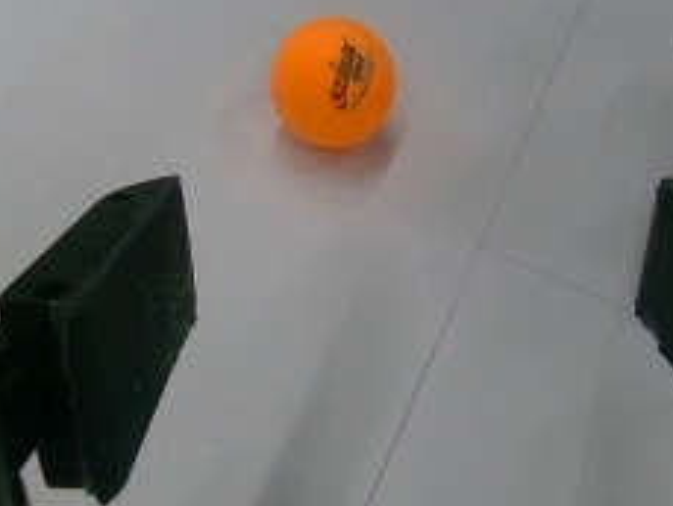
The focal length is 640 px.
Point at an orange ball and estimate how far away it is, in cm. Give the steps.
Pixel: (336, 80)
Edges: (333, 19), (333, 148)
Size in pixels = 148 - 19 = 129 px
Actual size ≈ 3.8 cm
Distance = focal length * actual size / size in pixels = 640 * 3.8 / 129 = 18.9 cm
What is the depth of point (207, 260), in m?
0.187
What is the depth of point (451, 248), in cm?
20.1
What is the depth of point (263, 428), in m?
0.162
